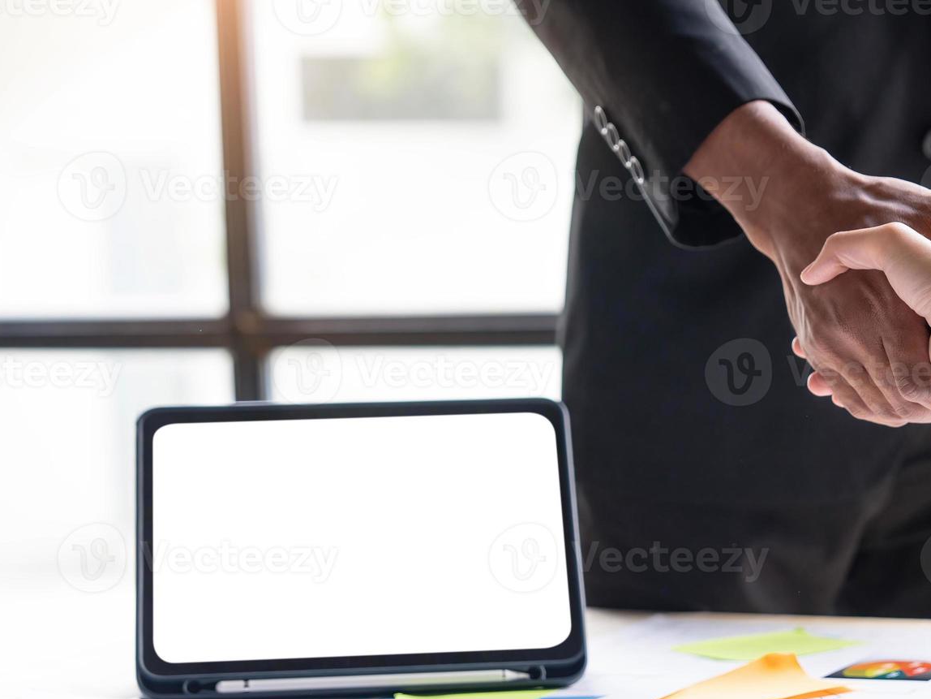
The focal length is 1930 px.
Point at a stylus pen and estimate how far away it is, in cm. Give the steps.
Location: (372, 680)
Opposite edges: (217, 686), (529, 675)
Apparent size = √((529 − 217)² + (686 − 675)²) = 312 px
Physical size ≈ 18.5 cm
Depth = focal length × physical size ÷ apparent size = 1930 × 18.5 ÷ 312 = 114.4 cm
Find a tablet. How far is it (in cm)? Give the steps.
Location: (356, 549)
Opposite edges: (137, 553), (575, 545)
Apparent size = √((575 − 137)² + (553 − 545)²) = 438 px
Physical size ≈ 26.2 cm
Depth = focal length × physical size ÷ apparent size = 1930 × 26.2 ÷ 438 = 115.4 cm
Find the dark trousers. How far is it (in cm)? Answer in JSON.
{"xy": [839, 537], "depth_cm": 139.9}
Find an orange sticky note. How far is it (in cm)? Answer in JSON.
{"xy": [753, 686], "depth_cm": 110.4}
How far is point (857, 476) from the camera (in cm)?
138.8
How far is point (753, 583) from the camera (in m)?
1.400
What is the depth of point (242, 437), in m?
1.162
